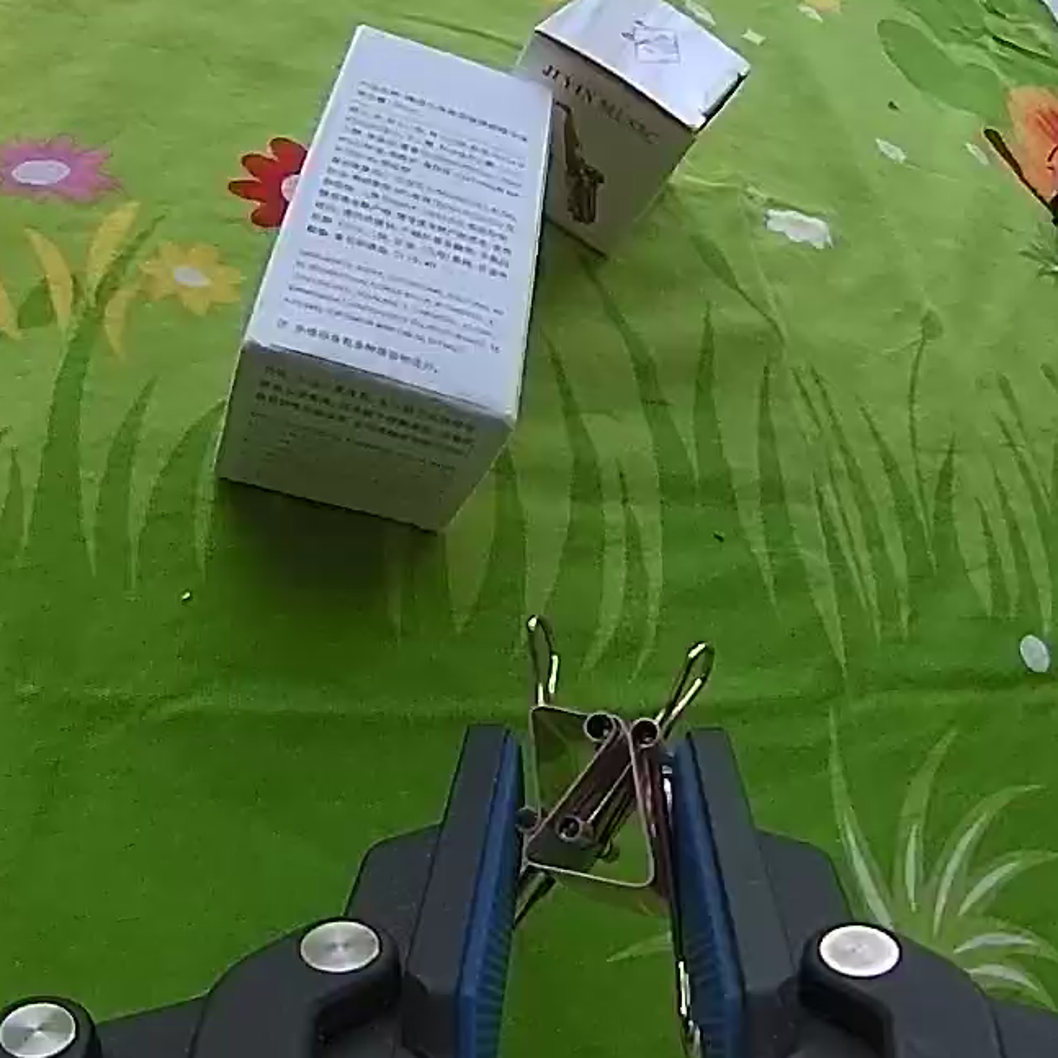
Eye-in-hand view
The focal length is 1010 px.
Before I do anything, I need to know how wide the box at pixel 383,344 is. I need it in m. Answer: The real width of the box at pixel 383,344 is roughly 0.040m.
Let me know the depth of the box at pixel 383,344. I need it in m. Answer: The distance from the camera to the box at pixel 383,344 comes out to 0.142m.
